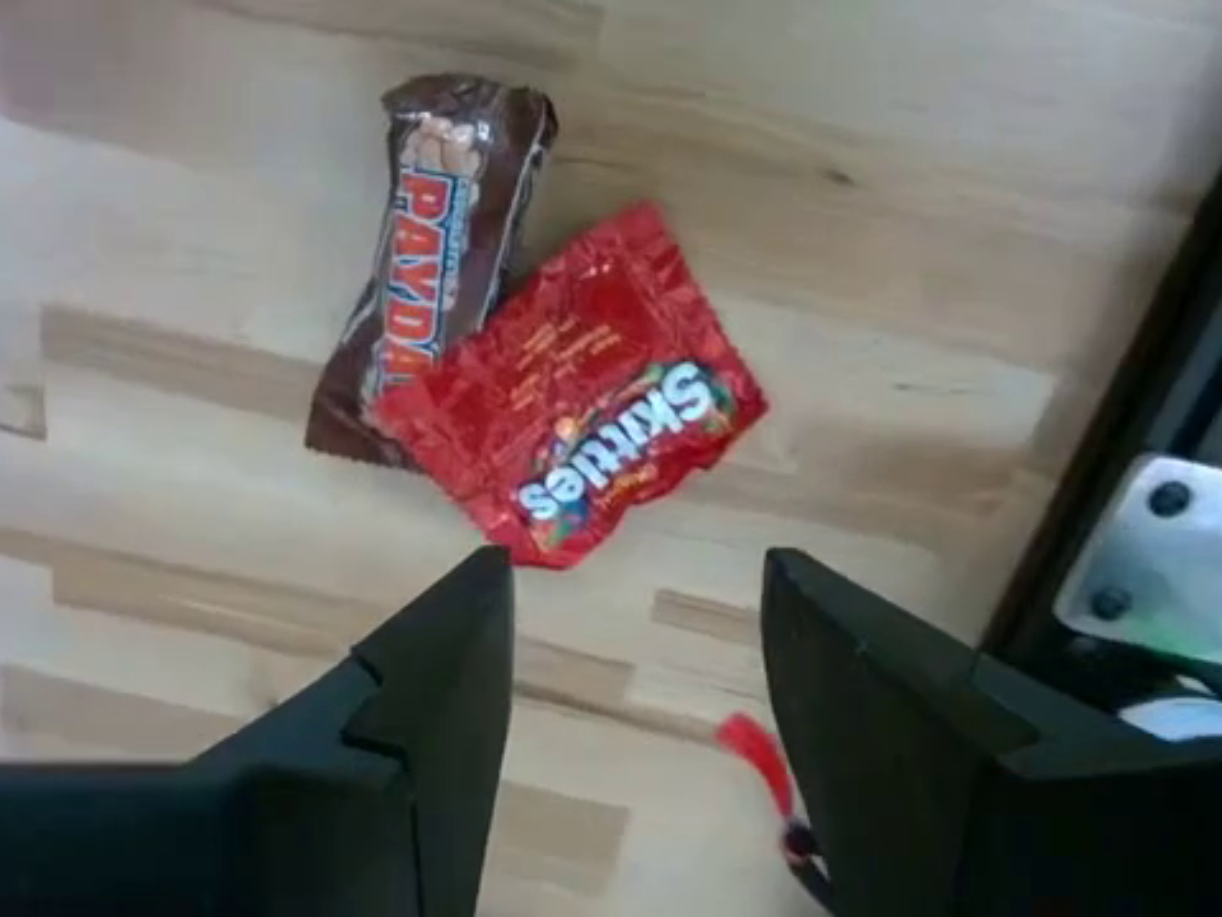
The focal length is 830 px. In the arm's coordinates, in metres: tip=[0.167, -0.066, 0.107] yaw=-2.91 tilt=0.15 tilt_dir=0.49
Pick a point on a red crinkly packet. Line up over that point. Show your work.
Red crinkly packet: at (596, 436)
Spot straight below the gripper: (684, 360)
Error right in the picture ≈ -0.021 m
Error up in the picture ≈ -0.020 m
Picture right, in the arm's axes = (cos(yaw), sin(yaw)) = (cos(-2.91), sin(-2.91)) = (-0.973, -0.230)
Picture up, in the arm's axes = (-sin(yaw), cos(yaw)) = (0.230, -0.973)
Move = error right * picture right + error up * picture up = -0.021 * (-0.973, -0.230) + (-0.020) * (0.230, -0.973) = (0.016, 0.024) m
Goal = tip + move = (0.167, -0.066) + (0.016, 0.024) = (0.183, -0.042) m
Distance to move = sqrt(0.016^2 + 0.024^2) = 0.029 m
Lined up before the move (within 0.02 m)? 0.029 >= 0.02, so no
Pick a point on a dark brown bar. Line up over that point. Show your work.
Dark brown bar: at (436, 255)
Spot straight below the gripper: (684, 360)
Error right in the picture ≈ -0.056 m
Error up in the picture ≈ 0.029 m
Picture right, in the arm's axes = (cos(yaw), sin(yaw)) = (cos(-2.91), sin(-2.91)) = (-0.973, -0.230)
Picture up, in the arm's axes = (-sin(yaw), cos(yaw)) = (0.230, -0.973)
Move = error right * picture right + error up * picture up = -0.056 * (-0.973, -0.230) + 0.029 * (0.230, -0.973) = (0.061, -0.015) m
Goal = tip + move = (0.167, -0.066) + (0.061, -0.015) = (0.228, -0.081) m
Distance to move = sqrt(0.061^2 + (-0.015)^2) = 0.063 m
Lined up before the move (within 0.02 m)? 0.063 >= 0.02, so no
